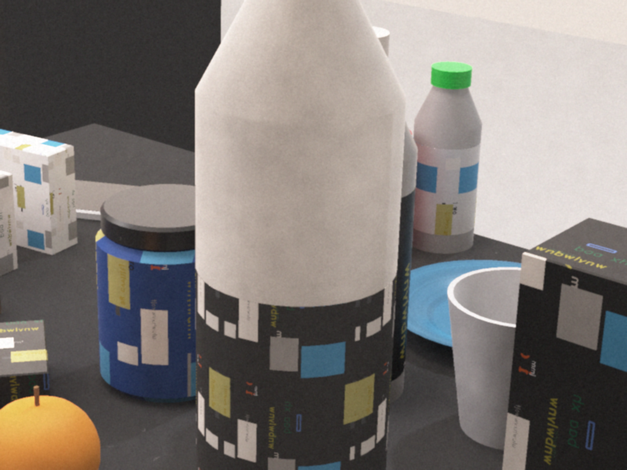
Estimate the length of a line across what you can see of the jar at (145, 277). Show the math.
True size ≈ 12.8 cm
Opposite edges: (145, 186), (145, 400)
Apparent size = 400 - 186 = 214 px
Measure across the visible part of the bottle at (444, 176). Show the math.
True size ≈ 14.4 cm
Opposite edges: (440, 253), (451, 62)
Apparent size = sqrt((451 - 440)^2 + (253 - 62)^2) = 191 px
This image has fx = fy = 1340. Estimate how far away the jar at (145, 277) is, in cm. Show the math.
Depth = focal length * true size / apparent size = 1340 * 12.8 / 214 = 80.1 cm
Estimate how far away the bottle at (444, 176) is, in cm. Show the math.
Depth = focal length * true size / apparent size = 1340 * 14.4 / 191 = 101.0 cm
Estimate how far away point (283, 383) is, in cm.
55.9
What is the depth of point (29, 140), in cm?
99.1
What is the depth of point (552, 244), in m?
0.614
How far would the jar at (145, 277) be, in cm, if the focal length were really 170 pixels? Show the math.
Depth = focal length * true size / apparent size = 170 * 12.8 / 214 = 10.2 cm
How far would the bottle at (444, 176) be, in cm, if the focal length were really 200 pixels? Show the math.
Depth = focal length * true size / apparent size = 200 * 14.4 / 191 = 15.1 cm
